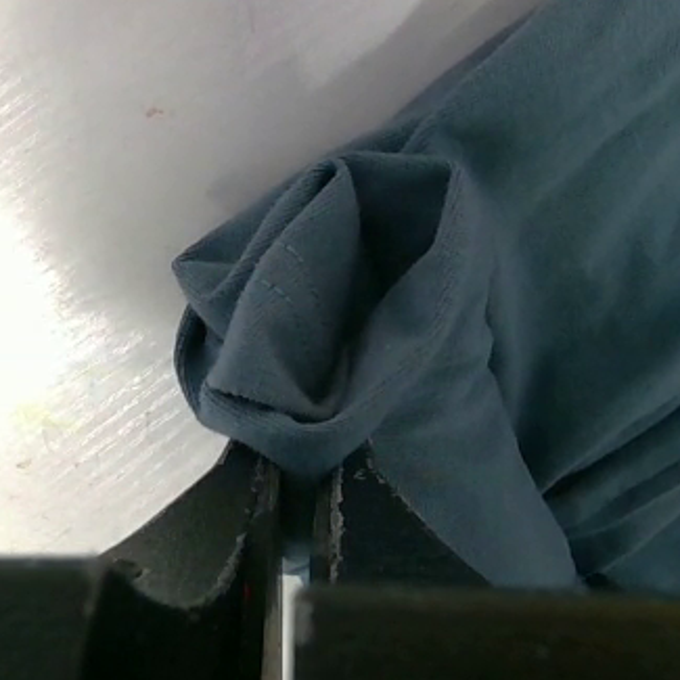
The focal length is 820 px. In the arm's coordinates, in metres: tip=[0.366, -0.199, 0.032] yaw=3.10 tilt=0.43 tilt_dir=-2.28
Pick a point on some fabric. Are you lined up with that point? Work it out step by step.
Fabric: at (655, 300)
Going straight down, the gripper lands at: (291, 359)
Offset right in the image ≈ 0.075 m
Offset up in the image ≈ 0.009 m
Image right, in the arm's axes = (cos(yaw), sin(yaw)) = (cos(3.10), sin(3.10)) = (-0.999, 0.042)
Image up, in the arm's axes = (-sin(yaw), cos(yaw)) = (-0.042, -0.999)
Move = offset right × image right + offset up × image up = 0.075 × (-0.999, 0.042) + 0.009 × (-0.042, -0.999) = (-0.075, -0.006) m
New position = tip + move = (0.366, -0.199) + (-0.075, -0.006) = (0.291, -0.205) m
Length of the move = √((-0.075)² + (-0.006)²) = 0.075 m
Lined up (within 0.02 m)? 0.075 ≥ 0.02, so no
